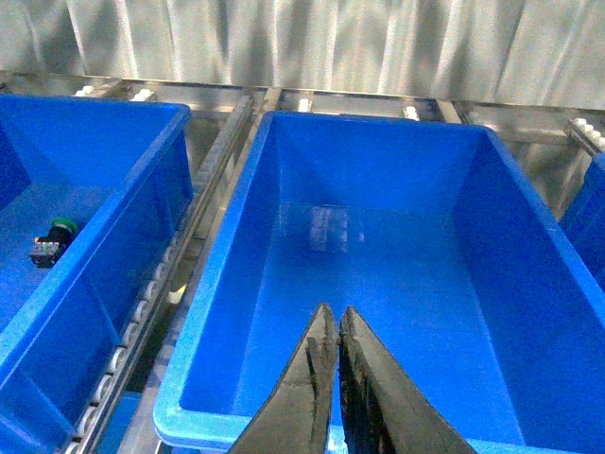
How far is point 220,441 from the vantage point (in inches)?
8.81

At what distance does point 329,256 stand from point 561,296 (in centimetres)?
32.4

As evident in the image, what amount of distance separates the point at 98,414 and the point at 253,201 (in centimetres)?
29.8

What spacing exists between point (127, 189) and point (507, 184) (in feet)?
1.58

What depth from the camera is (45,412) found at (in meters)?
0.33

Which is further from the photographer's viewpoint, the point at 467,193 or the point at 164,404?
the point at 467,193

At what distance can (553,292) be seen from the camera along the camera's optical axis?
14.78 inches

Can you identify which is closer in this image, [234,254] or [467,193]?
[234,254]

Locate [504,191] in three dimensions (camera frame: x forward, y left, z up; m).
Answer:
(0.511, -0.276, 0.056)

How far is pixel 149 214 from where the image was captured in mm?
514

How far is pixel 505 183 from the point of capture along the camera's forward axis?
0.51 metres

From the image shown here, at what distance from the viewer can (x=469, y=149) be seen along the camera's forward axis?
0.62 metres

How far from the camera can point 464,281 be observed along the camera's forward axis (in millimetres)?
570

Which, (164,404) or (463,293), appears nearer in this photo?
(164,404)

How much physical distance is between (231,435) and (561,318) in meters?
0.32

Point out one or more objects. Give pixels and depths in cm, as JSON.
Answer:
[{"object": "large blue crate", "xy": [213, 303], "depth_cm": 32.2}, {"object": "green-capped switch", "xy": [52, 240], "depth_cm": 55.3}]

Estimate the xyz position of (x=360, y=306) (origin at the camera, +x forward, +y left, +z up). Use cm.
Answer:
(52.9, -8.2, -10.4)

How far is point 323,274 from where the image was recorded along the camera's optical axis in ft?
1.90
